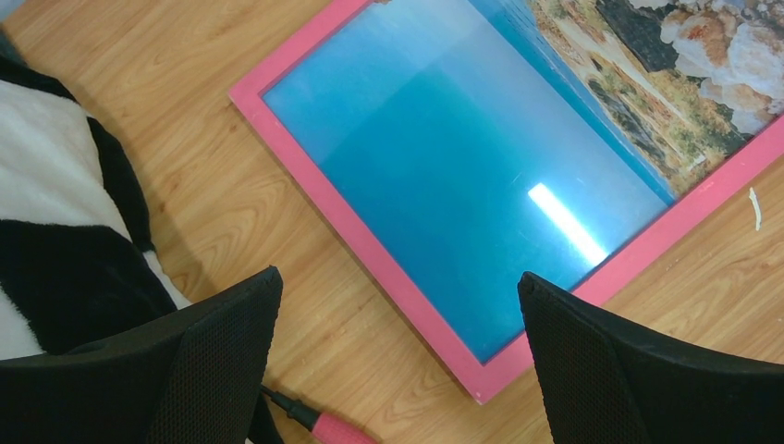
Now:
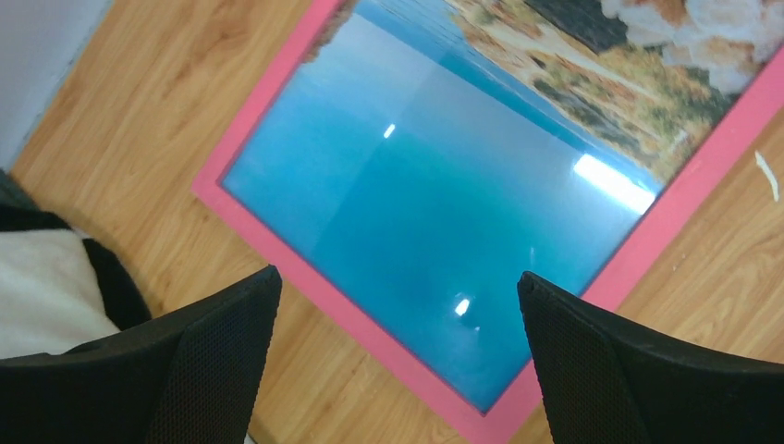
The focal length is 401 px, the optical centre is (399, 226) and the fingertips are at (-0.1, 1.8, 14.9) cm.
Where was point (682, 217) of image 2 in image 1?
[686, 227]
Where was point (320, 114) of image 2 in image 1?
[381, 54]
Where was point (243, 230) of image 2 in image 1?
[278, 147]
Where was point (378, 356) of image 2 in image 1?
[393, 296]
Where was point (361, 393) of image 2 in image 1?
[363, 329]
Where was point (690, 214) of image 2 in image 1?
[692, 225]
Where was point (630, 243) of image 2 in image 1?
[640, 238]
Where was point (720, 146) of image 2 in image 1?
[730, 174]
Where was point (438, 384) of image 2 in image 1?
[447, 331]
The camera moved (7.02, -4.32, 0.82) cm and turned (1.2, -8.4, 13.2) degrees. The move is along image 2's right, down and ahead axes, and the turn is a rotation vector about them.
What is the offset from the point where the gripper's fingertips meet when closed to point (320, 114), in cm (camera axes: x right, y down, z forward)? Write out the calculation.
In image 1: (381, 54)
Lens distortion: small
With the camera's turn undone = (381, 54) rotated by (-1.2, 8.4, -13.2) degrees = (402, 66)
Disparity in x = 402 - 320 = 82 px
Pixels from centre = 402 - 399 = 3 px
Depth = (focal length * move right - pixels from centre * move ahead) / disparity = (401 * 7.02 - 3 * 0.82) / 82 = (2815.02 - 2.46) / 82 = 2812.56 / 82 = 34.3 cm
Right of the camera = (x - centre x) * depth / focal length = (320 - 399) * 34.3 / 401 = -6.8 cm
Down from the camera = (y - centre y) * depth / focal length = (114 - 226) * 34.3 / 401 = -9.6 cm
From the fingertips = (right, down, depth) - fingertips = (-6.8, -9.6, 34.3) - (-0.1, 1.8, 14.9) = (-6.7, -11.4, 19.4) cm
Is that point where the fingertips would close? no
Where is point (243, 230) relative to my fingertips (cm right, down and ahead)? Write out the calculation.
In image 1: (278, 147)
Lens distortion: small
With the camera's turn undone = (278, 147) rotated by (-1.2, 8.4, -13.2) degrees = (327, 180)
Disparity in x = 327 - 243 = 84 px
Pixels from centre = 327 - 399 = -72 px
Depth = (focal length * move right - pixels from centre * move ahead) / disparity = (401 * 7.02 - (-72) * 0.82) / 84 = (2815.02 - (-59.04)) / 84 = 2874.06 / 84 = 34.2 cm
Right of the camera = (x - centre x) * depth / focal length = (243 - 399) * 34.2 / 401 = -13.3 cm
Down from the camera = (y - centre y) * depth / focal length = (230 - 226) * 34.2 / 401 = 0.3 cm
From the fingertips = (right, down, depth) - fingertips = (-13.3, 0.3, 34.2) - (-0.1, 1.8, 14.9) = (-13.2, -1.5, 19.3) cm
Is that point where the fingertips would close? no
